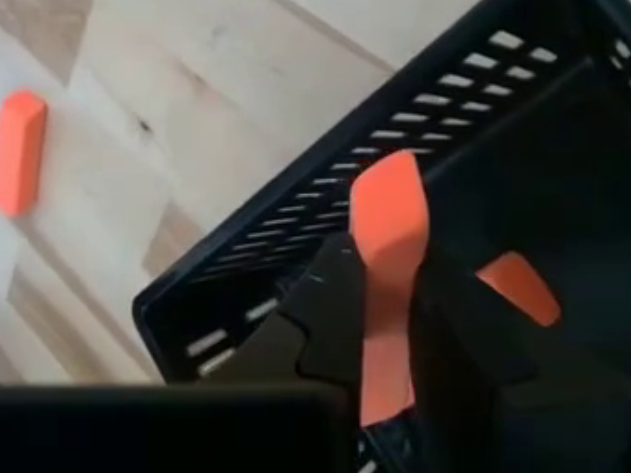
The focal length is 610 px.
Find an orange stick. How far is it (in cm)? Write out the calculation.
Position in the image: (21, 118)
Opposite edges: (10, 215), (24, 91)
Span in the image = sqrt((24 - 10)^2 + (215 - 91)^2) = 125 px
Real span: about 6.0 cm
Depth = focal length * real span / span in the image = 610 * 6.0 / 125 = 29.3 cm
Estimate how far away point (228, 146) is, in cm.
22.4
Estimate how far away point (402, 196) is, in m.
0.098
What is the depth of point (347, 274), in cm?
8.7
